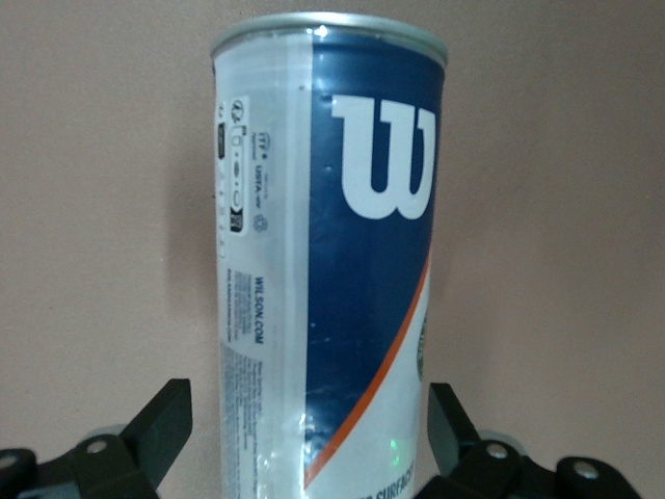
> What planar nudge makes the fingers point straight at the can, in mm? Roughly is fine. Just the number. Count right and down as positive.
(+8, -65)
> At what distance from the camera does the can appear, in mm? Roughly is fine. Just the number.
106
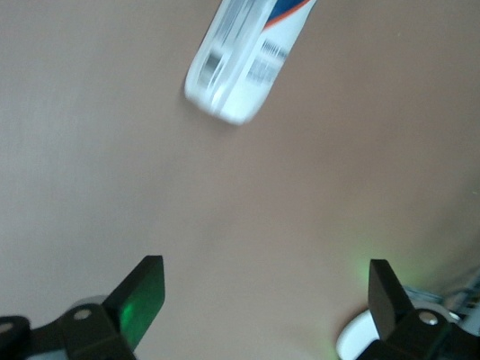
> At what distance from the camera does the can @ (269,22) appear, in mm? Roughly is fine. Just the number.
284
